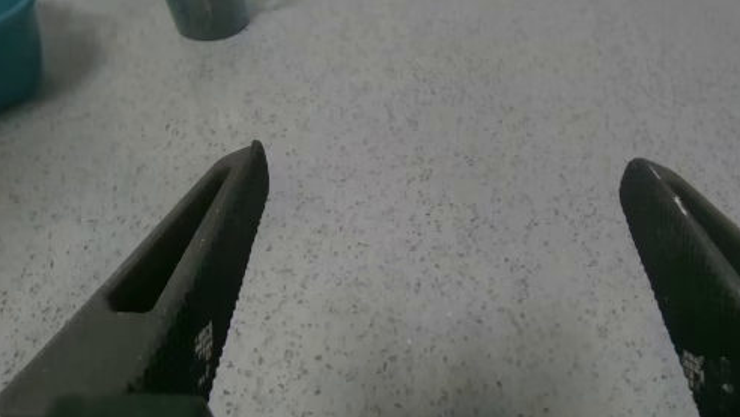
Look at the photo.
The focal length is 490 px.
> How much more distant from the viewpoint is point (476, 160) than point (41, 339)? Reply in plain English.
Seen from the camera, point (476, 160) lies further off than point (41, 339) by about 8.8 cm.
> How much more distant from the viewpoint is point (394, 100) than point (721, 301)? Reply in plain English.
Seen from the camera, point (394, 100) lies further off than point (721, 301) by about 34.2 cm.
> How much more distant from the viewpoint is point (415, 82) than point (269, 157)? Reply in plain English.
Seen from the camera, point (415, 82) lies further off than point (269, 157) by about 6.1 cm.
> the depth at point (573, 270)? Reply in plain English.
Point (573, 270) sits 30.7 cm from the camera.
